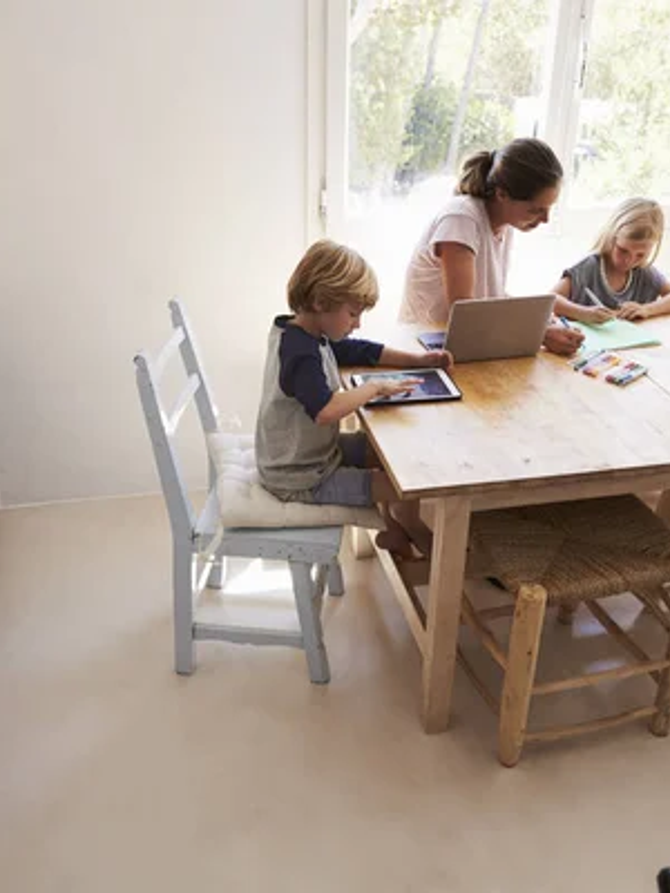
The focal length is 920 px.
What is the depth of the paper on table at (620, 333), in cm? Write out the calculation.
Opposite edges: (582, 343), (658, 338)
Physical size: about 22.4 cm
Size in the image = sqrt((658 - 582)^2 + (343 - 338)^2) = 76 px
Depth = focal length * physical size / size in the image = 920 * 22.4 / 76 = 271.2 cm
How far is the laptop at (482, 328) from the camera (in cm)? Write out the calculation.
Opposite edges: (425, 333), (551, 324)
Physical size: about 33.8 cm
Size in the image = sqrt((551 - 425)^2 + (333 - 324)^2) = 126 px
Depth = focal length * physical size / size in the image = 920 * 33.8 / 126 = 246.8 cm
